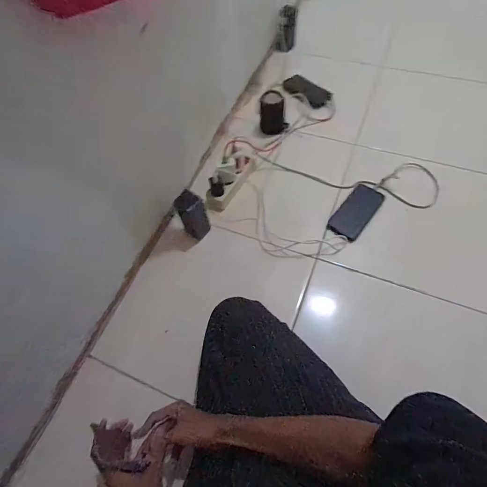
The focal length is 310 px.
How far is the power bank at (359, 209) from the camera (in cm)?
78.5
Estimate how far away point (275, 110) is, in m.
0.869
